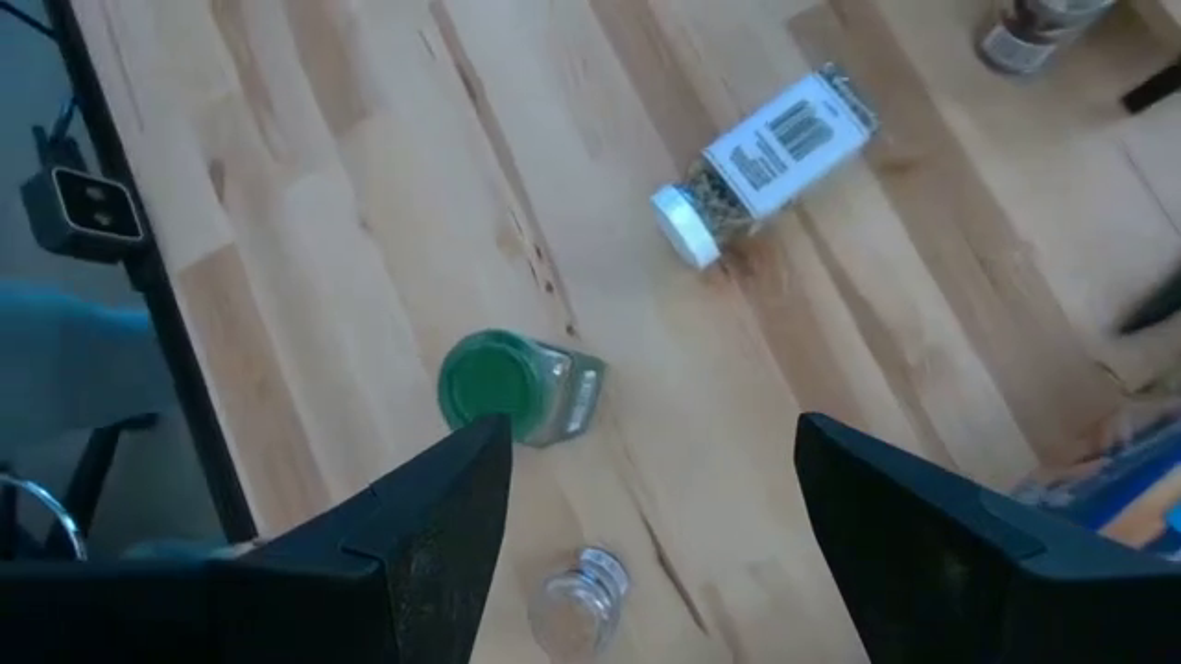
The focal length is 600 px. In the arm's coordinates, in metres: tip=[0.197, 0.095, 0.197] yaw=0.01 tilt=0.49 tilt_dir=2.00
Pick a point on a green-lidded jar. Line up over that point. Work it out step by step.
Green-lidded jar: at (508, 391)
Where the gripper would land: (707, 402)
Error right in the picture ≈ -0.069 m
Error up in the picture ≈ 0.006 m
Picture right, in the arm's axes = (cos(yaw), sin(yaw)) = (cos(0.01), sin(0.01)) = (1.000, 0.010)
Picture up, in the arm's axes = (-sin(yaw), cos(yaw)) = (-0.010, 1.000)
Move = error right × picture right + error up × picture up = -0.069 × (1.000, 0.010) + 0.006 × (-0.010, 1.000) = (-0.069, 0.005) m
New position = tip + move = (0.197, 0.095) + (-0.069, 0.005) = (0.128, 0.100) m
Distance to move = √((-0.069)² + 0.005²) = 0.069 m
Lined up to begin with (within 0.02 m)? 0.069 ≥ 0.02, so no
